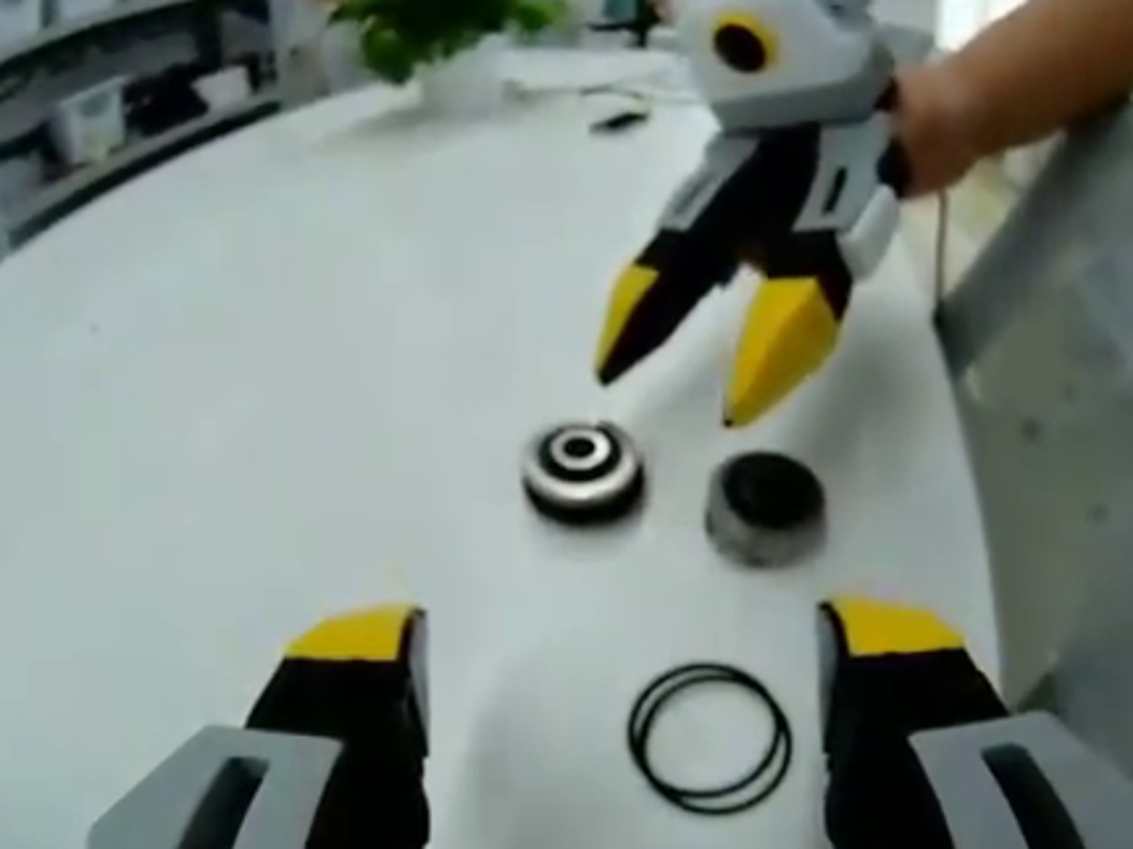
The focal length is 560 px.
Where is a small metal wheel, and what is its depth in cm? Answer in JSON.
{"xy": [584, 474], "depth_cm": 18.9}
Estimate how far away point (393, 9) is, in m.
0.635
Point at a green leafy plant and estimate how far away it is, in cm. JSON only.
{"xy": [421, 6], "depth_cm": 64.0}
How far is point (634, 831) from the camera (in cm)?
10.5
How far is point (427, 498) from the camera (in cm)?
19.9
